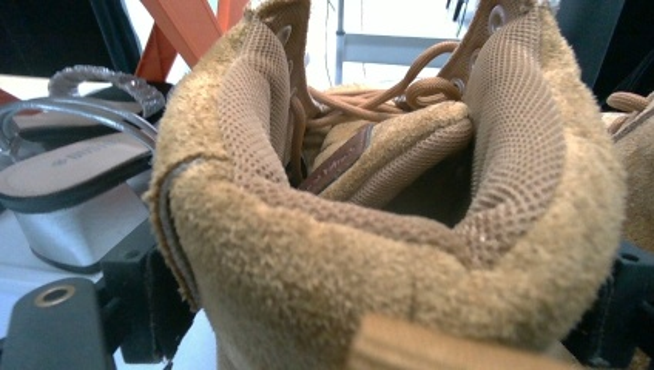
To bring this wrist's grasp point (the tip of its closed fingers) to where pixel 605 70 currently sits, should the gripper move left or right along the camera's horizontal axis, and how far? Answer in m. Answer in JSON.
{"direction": "right", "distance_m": 0.943}

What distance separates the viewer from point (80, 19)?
1254mm

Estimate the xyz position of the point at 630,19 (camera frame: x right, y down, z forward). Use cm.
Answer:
(93.5, -50.9, 102.9)

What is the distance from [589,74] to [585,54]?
0.301ft

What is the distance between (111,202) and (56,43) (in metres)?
1.50

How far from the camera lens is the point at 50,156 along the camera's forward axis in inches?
7.24

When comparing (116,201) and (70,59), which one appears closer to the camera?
(116,201)

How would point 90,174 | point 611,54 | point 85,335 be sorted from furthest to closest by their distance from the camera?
point 611,54
point 90,174
point 85,335

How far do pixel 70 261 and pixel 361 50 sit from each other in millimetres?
1619

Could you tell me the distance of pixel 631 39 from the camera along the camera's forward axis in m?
1.05

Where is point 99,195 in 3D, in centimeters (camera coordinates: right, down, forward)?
(-11.8, 0.5, 17.4)

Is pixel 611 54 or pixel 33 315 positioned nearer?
pixel 33 315

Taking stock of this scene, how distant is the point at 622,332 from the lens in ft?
0.24

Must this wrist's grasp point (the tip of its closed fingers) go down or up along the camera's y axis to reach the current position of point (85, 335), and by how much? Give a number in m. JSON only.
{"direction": "down", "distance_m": 0.019}

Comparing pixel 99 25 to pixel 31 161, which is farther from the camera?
pixel 99 25

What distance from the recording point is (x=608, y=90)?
1.16 meters

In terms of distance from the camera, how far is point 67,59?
1.30m

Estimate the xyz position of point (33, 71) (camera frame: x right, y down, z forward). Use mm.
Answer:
(-1091, -421, 1240)

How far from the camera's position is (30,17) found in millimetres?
1167

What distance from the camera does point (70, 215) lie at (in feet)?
0.55

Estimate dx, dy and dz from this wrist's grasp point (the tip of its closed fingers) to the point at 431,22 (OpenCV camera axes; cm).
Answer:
(48.6, -77.3, 146.2)

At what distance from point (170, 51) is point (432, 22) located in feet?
5.01

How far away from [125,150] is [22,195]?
54mm

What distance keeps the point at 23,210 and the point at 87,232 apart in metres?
0.03

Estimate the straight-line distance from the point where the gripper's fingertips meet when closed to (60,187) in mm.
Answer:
146

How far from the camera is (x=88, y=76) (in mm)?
316

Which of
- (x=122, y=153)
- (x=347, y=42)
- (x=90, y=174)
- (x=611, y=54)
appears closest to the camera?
(x=90, y=174)
